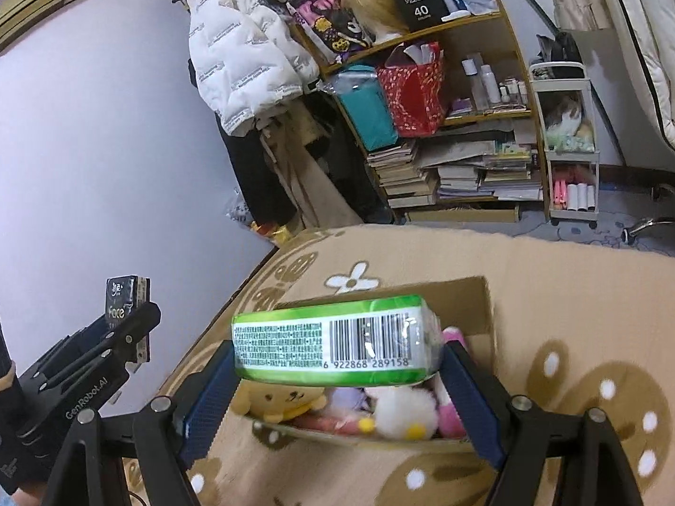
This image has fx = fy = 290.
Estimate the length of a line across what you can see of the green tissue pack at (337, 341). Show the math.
True size: about 2.7 cm
Edges: (333, 303), (342, 386)
Size in pixels = sqrt((342 - 333)^2 + (386 - 303)^2) = 83 px
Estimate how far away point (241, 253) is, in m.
1.377
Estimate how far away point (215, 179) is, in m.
1.220
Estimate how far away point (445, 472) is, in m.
0.224
